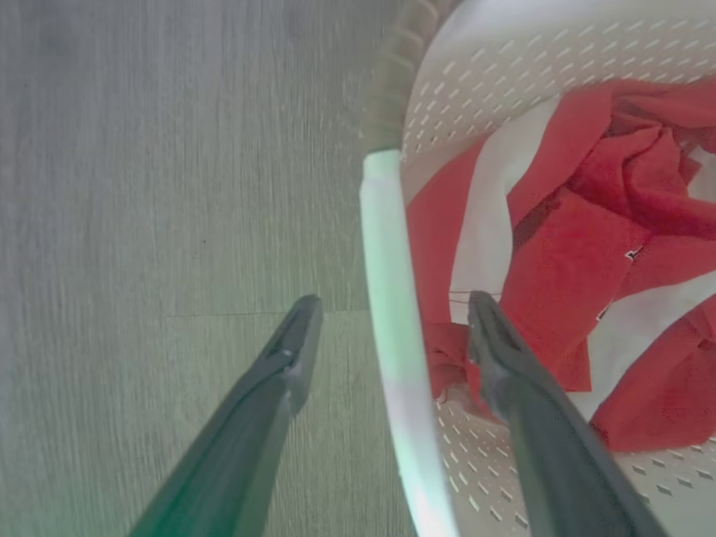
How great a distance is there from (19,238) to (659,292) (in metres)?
0.353

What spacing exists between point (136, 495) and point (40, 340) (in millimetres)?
114

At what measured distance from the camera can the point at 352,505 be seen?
0.253 metres

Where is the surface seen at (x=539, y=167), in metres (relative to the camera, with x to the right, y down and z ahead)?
(0.087, -0.048, 0.167)

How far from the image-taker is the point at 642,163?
0.549 ft

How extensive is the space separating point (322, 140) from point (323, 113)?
0.017 metres

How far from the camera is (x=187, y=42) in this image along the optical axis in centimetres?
22.9

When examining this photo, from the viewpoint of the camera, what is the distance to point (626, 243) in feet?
0.525

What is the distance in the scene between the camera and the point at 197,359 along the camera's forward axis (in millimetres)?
245

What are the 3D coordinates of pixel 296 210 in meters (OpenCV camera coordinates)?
(-0.038, -0.037, 0.239)

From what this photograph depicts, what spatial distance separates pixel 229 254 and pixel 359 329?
0.094m

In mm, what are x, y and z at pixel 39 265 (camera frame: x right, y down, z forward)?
(-190, -2, 239)

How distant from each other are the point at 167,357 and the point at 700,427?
31.4cm

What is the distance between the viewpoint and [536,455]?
60mm

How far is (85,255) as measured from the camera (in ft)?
0.785

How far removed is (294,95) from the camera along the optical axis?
23.3 centimetres

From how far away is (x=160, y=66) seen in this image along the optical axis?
9.05 inches

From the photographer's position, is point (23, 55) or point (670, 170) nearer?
point (670, 170)

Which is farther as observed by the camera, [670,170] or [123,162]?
[123,162]

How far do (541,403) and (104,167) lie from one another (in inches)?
10.41

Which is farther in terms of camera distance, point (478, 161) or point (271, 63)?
point (271, 63)
